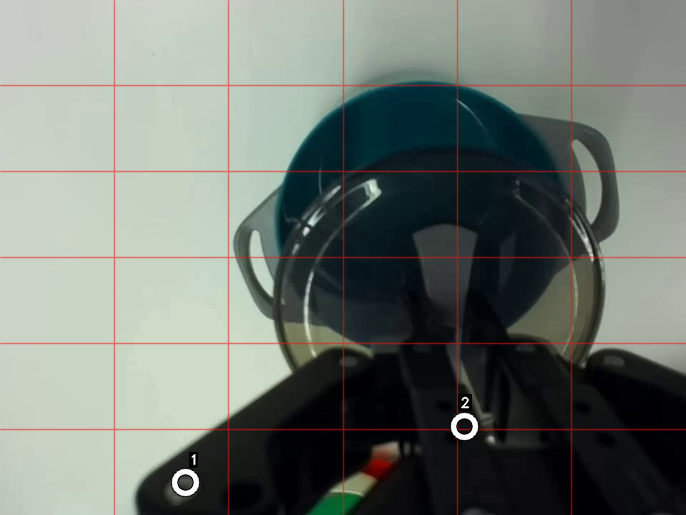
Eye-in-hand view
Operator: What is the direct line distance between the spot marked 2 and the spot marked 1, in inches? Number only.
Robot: 1.9
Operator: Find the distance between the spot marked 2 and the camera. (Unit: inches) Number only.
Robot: 3.6
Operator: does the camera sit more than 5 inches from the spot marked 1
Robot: No
